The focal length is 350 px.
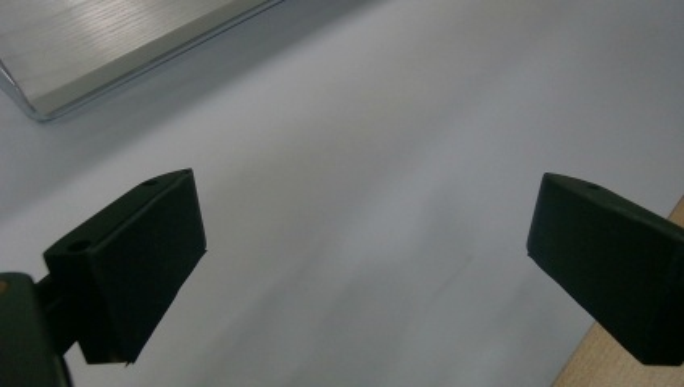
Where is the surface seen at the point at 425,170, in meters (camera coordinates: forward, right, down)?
(0.162, 0.038, -0.011)

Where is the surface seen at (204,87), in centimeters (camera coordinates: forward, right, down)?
(19.2, -7.6, -5.8)

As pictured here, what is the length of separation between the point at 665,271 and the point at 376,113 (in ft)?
0.45

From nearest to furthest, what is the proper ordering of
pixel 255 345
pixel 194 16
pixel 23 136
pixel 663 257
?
pixel 663 257, pixel 255 345, pixel 23 136, pixel 194 16

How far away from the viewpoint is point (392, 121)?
177 mm

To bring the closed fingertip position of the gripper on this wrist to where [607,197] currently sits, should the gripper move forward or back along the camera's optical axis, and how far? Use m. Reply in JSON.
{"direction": "back", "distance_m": 0.038}

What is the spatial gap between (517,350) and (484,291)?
2.2cm

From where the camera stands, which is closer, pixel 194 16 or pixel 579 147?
pixel 579 147

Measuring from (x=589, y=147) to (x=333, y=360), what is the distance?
0.505ft

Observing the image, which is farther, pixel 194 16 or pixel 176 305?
pixel 194 16

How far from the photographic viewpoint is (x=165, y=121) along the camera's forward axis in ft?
0.59

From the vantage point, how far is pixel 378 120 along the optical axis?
0.18 meters

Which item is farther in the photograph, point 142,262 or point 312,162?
point 312,162

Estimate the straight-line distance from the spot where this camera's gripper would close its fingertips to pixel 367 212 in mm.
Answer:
40

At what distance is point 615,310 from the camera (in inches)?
2.70

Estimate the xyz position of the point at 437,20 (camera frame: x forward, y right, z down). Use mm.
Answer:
(222, 61, -111)

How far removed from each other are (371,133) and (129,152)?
11.8 cm

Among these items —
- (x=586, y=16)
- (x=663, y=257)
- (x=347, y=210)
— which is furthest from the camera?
(x=586, y=16)

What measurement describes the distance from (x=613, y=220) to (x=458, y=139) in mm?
108

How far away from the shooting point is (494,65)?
19.9 centimetres

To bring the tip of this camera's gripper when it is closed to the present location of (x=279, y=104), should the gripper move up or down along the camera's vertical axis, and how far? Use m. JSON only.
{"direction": "up", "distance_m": 0.049}

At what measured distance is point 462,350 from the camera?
0.399ft

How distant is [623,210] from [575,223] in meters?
0.01

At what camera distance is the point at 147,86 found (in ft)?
0.63

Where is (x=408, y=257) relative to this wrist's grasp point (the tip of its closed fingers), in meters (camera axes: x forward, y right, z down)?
(0.028, 0.017, 0.023)

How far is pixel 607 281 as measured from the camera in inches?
2.77

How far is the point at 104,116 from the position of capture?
182mm
